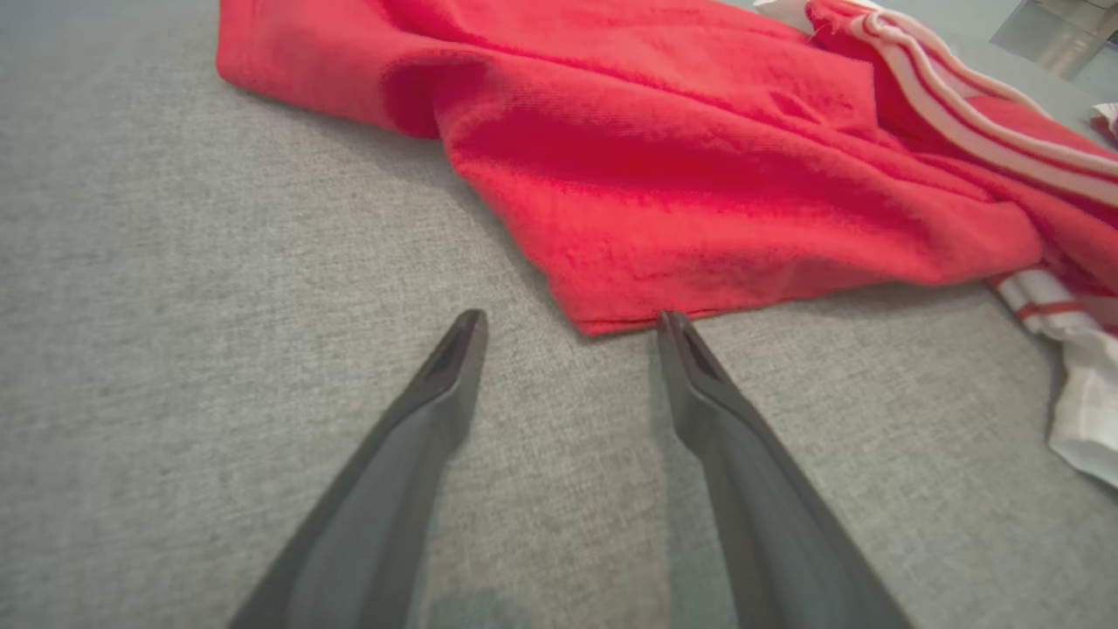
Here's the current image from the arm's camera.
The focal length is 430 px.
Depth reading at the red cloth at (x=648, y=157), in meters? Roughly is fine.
About 0.11 m

